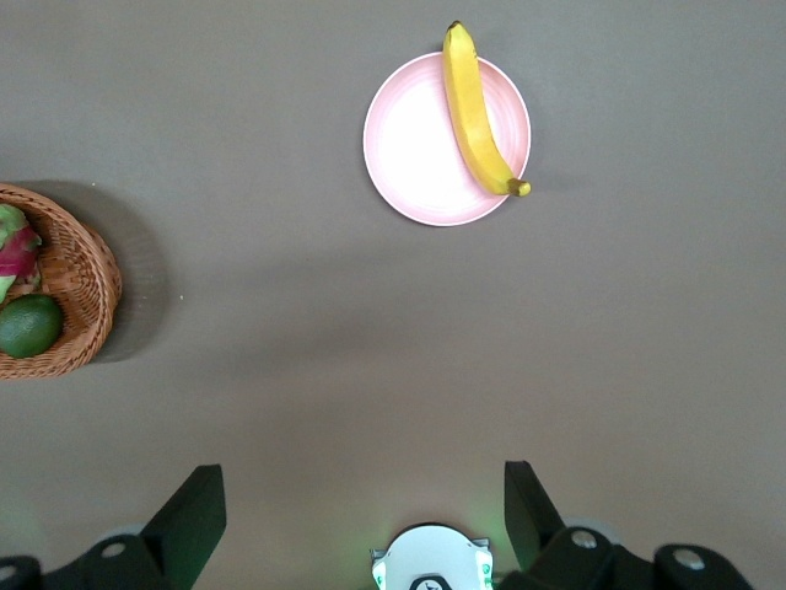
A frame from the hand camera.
Query: Please estimate the fingertips' distance from the yellow banana at (486, 165). [centimetres] Tell me briefly.
Result: 43.6 cm from the fingertips.
